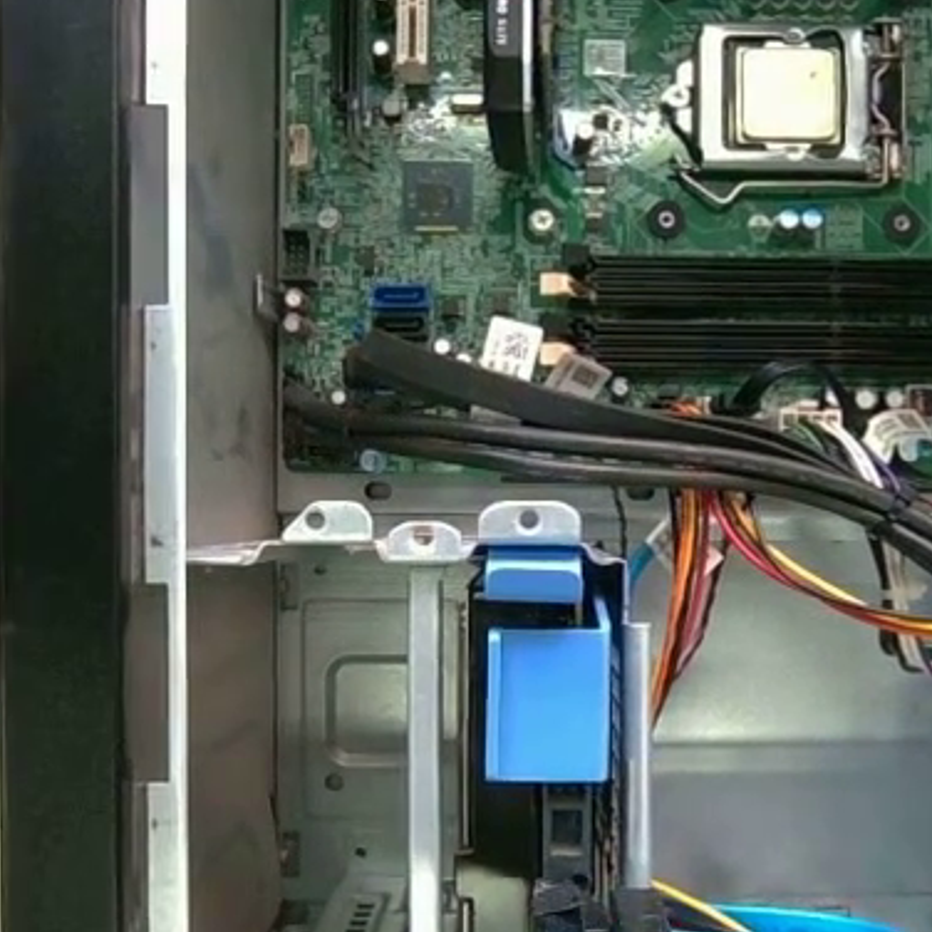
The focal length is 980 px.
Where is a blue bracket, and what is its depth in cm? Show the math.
Location: (551, 692)
Edges: (548, 548), (551, 781)
Size in the image = √((551 - 548)² + (781 - 548)²) = 233 px
Physical size ≈ 3.9 cm
Depth = focal length · physical size / size in the image = 980 · 3.9 / 233 = 16.4 cm
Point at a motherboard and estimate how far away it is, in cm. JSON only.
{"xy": [618, 162], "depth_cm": 30.7}
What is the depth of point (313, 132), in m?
0.305
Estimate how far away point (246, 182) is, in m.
0.272
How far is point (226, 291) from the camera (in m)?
0.254
